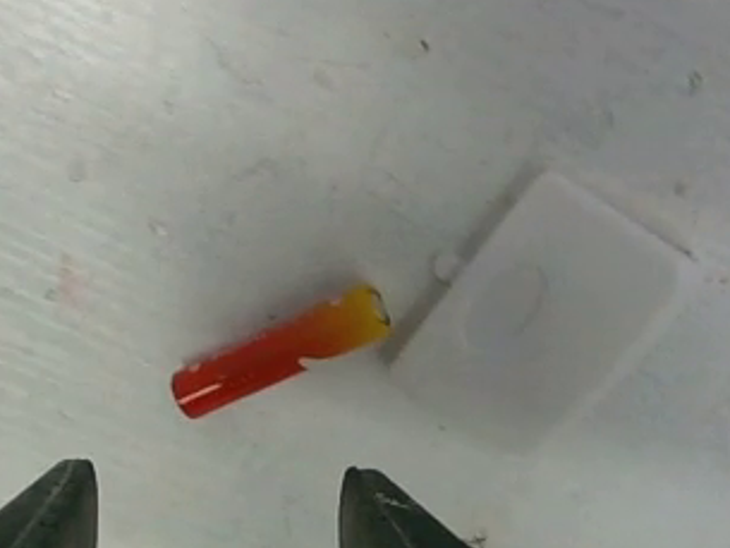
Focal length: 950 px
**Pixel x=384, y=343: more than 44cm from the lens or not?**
No.

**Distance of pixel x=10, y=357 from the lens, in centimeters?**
About 18.4cm.

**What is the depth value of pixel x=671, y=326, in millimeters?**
About 177mm.

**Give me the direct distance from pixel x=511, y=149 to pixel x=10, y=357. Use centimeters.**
About 10.5cm.

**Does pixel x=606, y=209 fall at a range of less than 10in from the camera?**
Yes.

